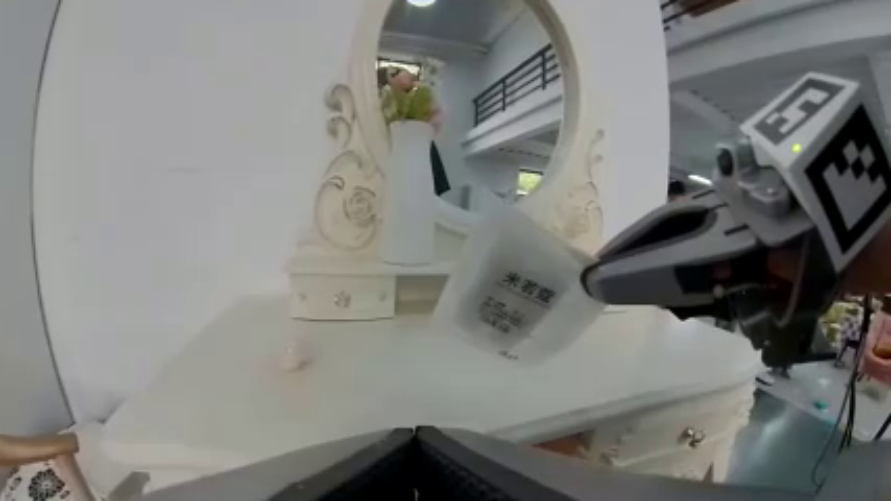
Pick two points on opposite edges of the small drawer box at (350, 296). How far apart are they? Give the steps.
Actual span ≈ 16.9 cm
Edge pixels: (291, 296), (395, 296)
Apparent span = 395 − 291 = 104 px
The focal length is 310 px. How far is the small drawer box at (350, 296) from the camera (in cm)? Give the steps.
Distance = focal length × actual span / apparent span = 310 × 16.9 / 104 = 50.4 cm
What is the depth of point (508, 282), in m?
0.213
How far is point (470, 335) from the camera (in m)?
0.255
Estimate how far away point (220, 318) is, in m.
0.473
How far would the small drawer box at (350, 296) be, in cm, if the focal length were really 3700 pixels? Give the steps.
Distance = focal length × actual span / apparent span = 3700 × 16.9 / 104 = 601.2 cm
